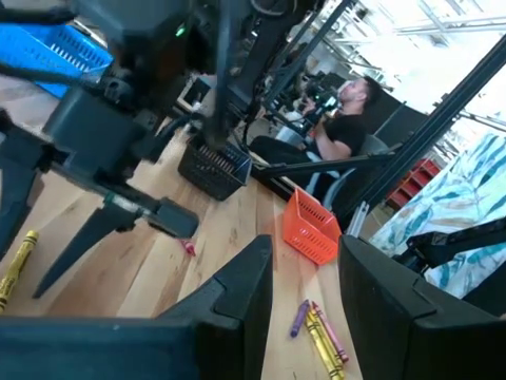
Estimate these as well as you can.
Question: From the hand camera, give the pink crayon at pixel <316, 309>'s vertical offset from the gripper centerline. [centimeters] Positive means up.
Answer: -26.5

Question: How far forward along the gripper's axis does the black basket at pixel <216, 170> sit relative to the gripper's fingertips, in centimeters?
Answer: 41.2

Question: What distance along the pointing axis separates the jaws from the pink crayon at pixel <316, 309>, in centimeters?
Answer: 30.1

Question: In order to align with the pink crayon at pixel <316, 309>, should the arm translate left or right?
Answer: right

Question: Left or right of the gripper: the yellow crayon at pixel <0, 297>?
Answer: left

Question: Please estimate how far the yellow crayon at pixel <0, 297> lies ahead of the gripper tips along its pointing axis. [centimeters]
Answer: 9.1

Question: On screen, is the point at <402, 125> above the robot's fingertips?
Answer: yes

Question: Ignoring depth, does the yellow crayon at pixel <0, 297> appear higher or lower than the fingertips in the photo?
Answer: lower

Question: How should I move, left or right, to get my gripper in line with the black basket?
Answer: left

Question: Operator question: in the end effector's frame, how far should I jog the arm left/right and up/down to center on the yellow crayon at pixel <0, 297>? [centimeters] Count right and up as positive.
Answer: -19.7, -8.7

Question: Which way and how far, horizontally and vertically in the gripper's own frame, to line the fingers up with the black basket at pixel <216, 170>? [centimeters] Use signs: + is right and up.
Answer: -10.8, -9.3

